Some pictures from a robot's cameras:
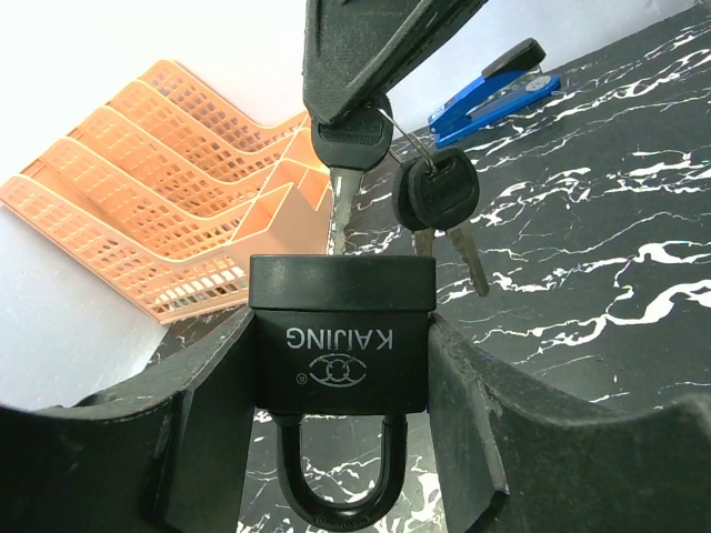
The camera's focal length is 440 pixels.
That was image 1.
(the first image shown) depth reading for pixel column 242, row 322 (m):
0.12
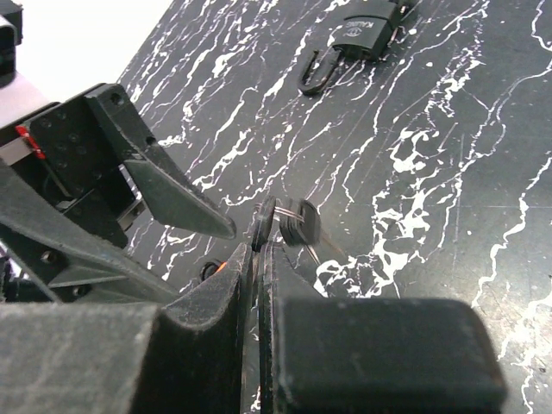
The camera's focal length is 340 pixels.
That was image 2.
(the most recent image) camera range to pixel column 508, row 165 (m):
0.24
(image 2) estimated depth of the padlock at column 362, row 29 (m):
0.33
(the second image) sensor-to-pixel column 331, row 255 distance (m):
0.29
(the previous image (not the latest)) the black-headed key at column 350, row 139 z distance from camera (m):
0.14
